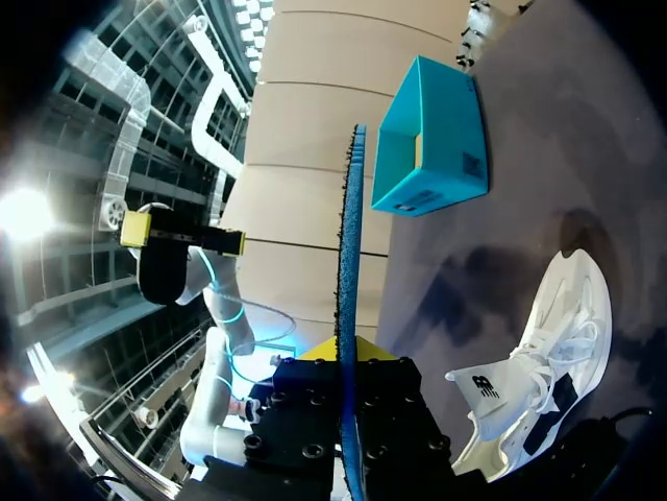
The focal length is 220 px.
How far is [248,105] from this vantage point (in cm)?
503.0

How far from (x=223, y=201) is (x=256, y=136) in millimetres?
5518

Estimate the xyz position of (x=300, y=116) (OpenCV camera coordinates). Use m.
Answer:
(-0.406, -1.197, 1.566)

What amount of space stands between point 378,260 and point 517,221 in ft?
4.70

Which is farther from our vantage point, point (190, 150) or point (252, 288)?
point (190, 150)

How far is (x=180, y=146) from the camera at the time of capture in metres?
3.77

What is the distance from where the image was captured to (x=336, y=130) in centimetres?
164.4

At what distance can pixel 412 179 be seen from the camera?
1.149 feet

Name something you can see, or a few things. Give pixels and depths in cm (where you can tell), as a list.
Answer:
- insole (346, 240)
- teal shoebox (433, 141): 30.1 cm
- white shoe (542, 343)
- dark table (584, 157)

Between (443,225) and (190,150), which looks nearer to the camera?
(443,225)

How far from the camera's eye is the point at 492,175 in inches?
12.11

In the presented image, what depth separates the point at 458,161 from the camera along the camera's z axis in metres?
0.31

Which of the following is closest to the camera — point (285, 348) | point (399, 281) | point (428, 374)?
point (428, 374)

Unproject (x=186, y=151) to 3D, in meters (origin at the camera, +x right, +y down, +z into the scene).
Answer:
(-4.215, -2.727, 4.057)

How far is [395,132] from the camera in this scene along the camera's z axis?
2.084ft

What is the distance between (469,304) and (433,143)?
287 millimetres

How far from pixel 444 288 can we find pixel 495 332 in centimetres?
18.5

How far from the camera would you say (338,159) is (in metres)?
1.76
